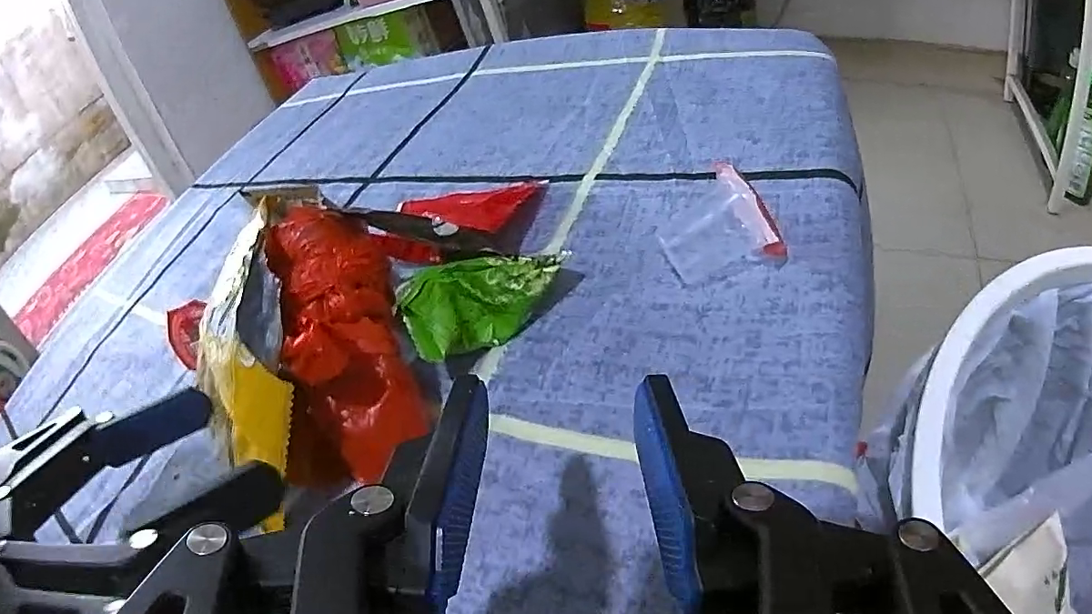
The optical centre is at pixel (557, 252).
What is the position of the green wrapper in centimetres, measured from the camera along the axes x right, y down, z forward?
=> (-3.6, 2.0, 22.8)
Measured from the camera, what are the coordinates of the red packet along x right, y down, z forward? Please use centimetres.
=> (-3.7, -2.1, 27.6)
